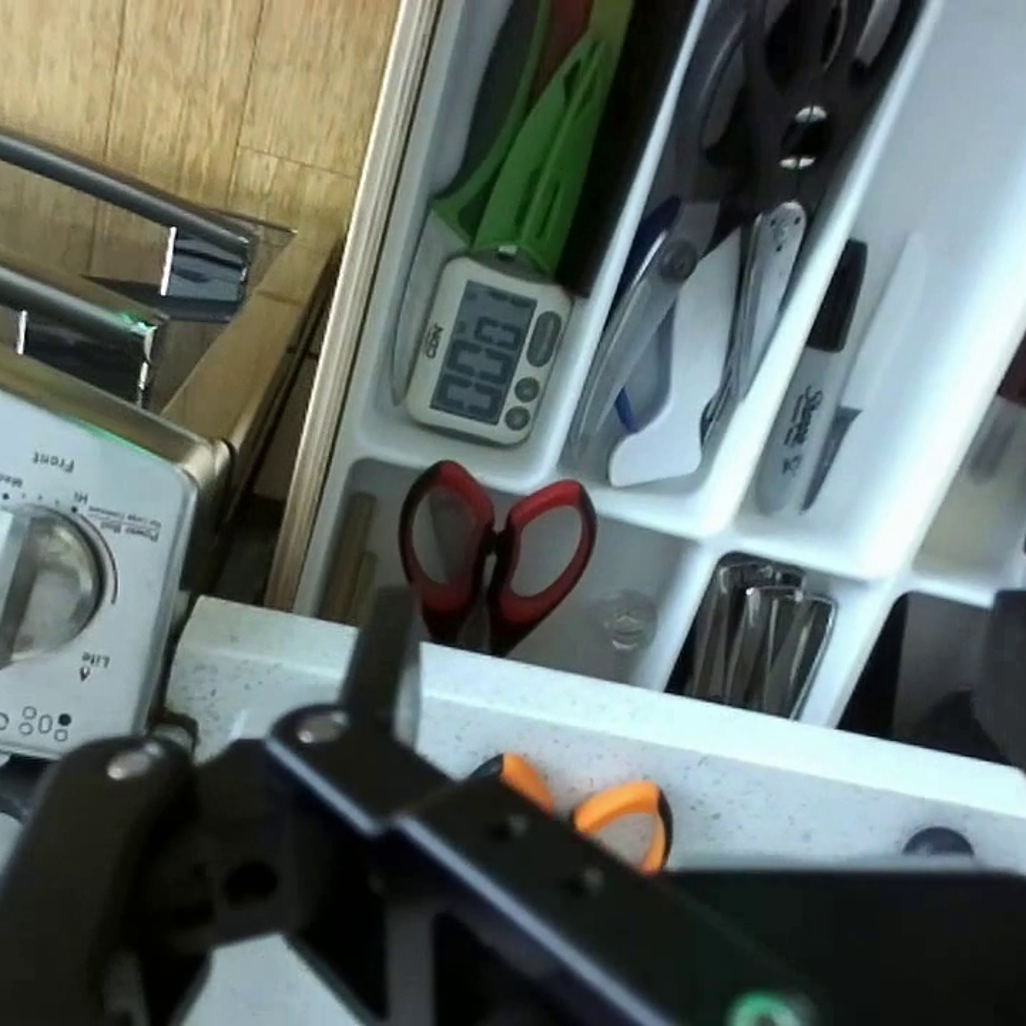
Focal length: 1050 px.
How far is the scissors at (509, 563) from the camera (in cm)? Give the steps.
True span ~ 9.0 cm
Opposite edges: (399, 546), (581, 575)
Span in the image = sqrt((581 - 399)**2 + (575 - 546)**2) = 184 px
Depth = focal length * true span / span in the image = 1050 * 9.0 / 184 = 51.4 cm
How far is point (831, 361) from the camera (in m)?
0.516
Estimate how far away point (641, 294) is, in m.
0.471
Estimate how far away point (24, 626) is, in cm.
34.2
